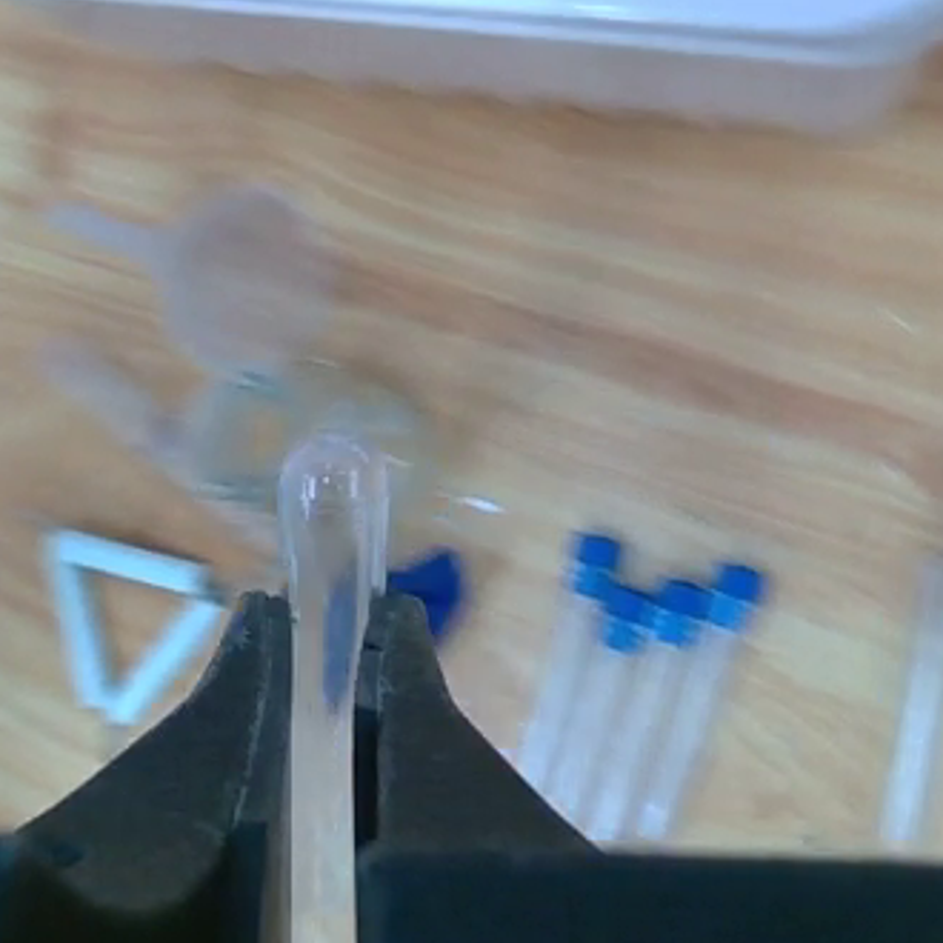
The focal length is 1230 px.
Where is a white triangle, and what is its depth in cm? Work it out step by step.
Location: (78, 552)
Edges: (98, 711), (140, 551)
Apparent size = √((140 - 98)² + (711 - 551)²) = 165 px
Actual size ≈ 5.7 cm
Distance = focal length × actual size / apparent size = 1230 × 5.7 / 165 = 42.5 cm
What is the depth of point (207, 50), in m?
0.379
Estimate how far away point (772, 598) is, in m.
0.340
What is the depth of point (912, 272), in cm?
33.1
